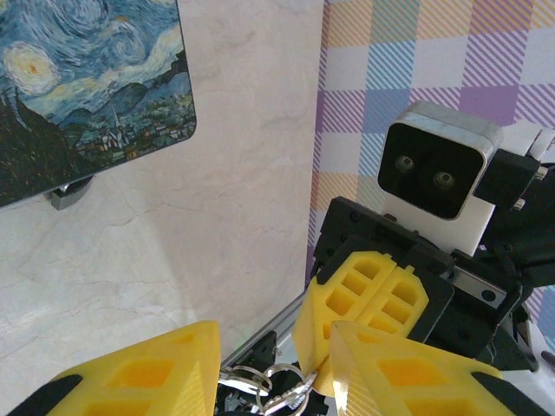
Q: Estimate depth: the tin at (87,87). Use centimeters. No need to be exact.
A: 19
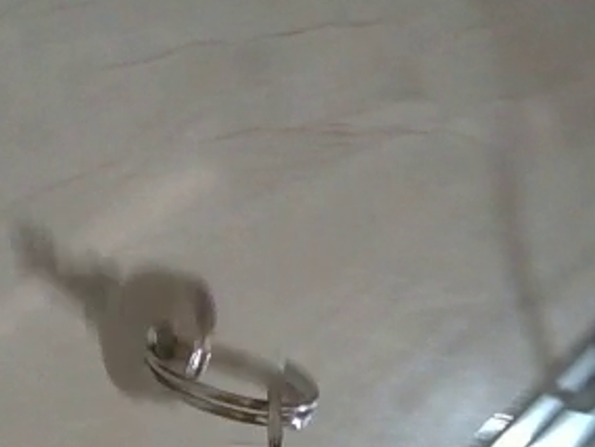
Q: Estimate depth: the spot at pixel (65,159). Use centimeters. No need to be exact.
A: 19
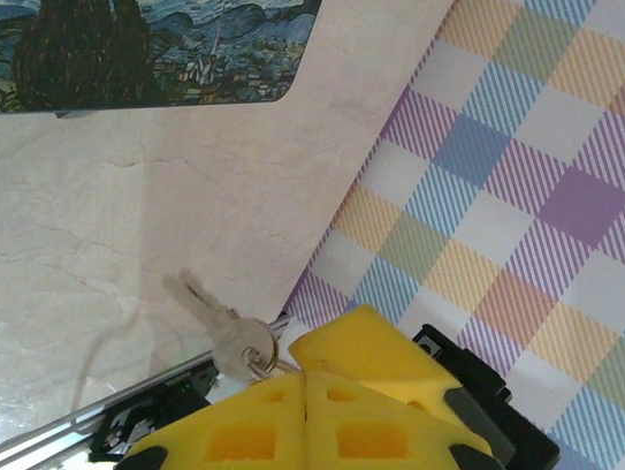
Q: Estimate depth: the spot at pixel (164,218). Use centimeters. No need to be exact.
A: 35
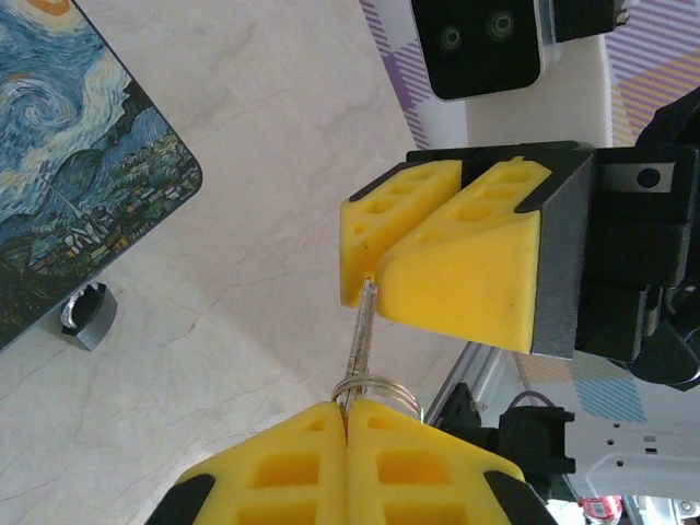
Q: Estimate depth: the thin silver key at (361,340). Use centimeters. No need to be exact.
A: 10
